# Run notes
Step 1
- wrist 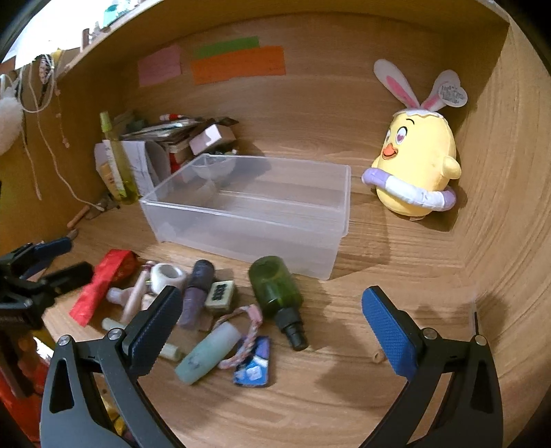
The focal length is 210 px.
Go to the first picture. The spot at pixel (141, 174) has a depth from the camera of 14 inches.
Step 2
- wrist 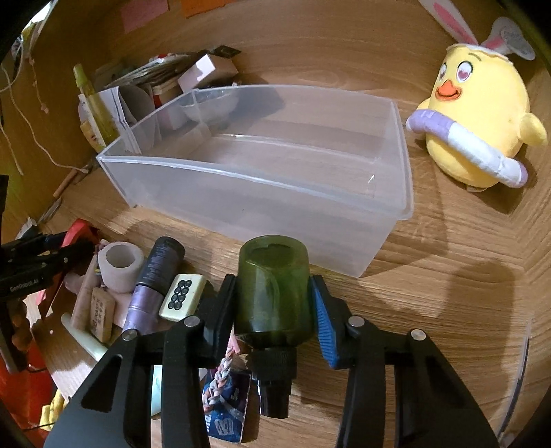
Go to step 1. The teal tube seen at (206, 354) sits 6 inches from the camera.
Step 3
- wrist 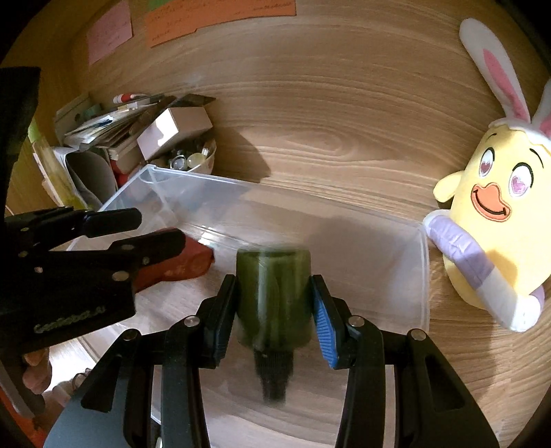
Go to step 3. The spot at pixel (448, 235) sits 5 inches from the camera.
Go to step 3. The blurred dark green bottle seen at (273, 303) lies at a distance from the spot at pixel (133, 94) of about 14 inches.
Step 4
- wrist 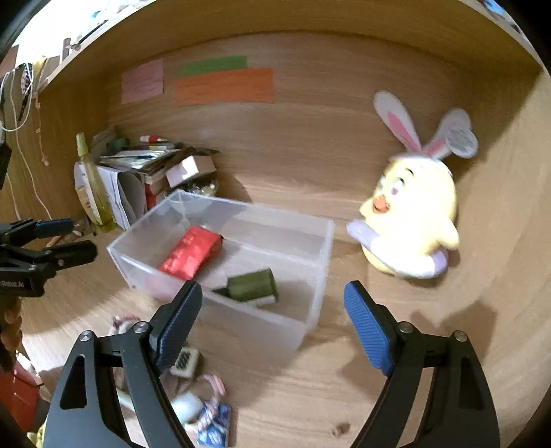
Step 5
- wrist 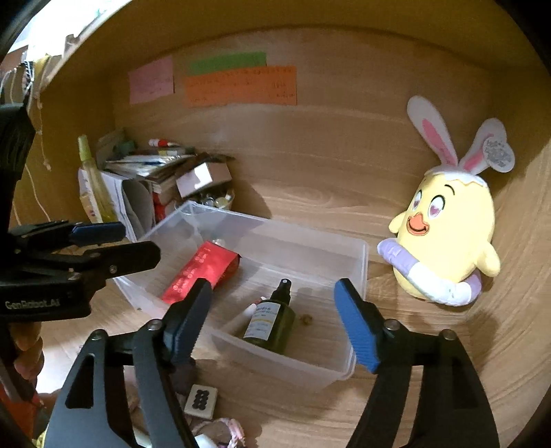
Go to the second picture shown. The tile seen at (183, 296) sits 5 inches from the camera.
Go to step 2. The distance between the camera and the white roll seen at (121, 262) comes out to 5 inches.
